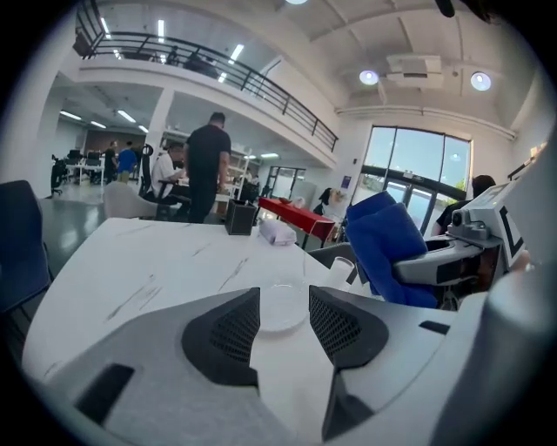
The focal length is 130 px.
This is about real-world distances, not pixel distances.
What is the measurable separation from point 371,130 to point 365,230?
5777 mm

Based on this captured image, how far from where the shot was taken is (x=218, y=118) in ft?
3.816

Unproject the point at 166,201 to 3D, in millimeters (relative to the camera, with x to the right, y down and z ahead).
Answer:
(-1615, -294, 1465)

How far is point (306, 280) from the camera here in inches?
13.19

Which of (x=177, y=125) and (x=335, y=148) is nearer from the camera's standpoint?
(x=177, y=125)

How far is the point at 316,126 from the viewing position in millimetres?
3750

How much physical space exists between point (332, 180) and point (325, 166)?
2.050ft

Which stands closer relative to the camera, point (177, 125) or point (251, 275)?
point (251, 275)

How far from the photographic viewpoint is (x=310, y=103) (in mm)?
3385

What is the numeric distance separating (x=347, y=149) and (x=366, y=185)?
1522 millimetres

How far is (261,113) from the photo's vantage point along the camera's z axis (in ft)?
8.260

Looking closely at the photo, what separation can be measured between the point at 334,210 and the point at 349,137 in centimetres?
290.3

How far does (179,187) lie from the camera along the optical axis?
1577 millimetres

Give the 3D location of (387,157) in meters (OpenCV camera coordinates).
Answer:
(3.463, -2.178, 3.422)

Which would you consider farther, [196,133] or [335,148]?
[335,148]

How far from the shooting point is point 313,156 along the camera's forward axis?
3970 mm

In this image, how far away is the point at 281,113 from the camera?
2.958 meters
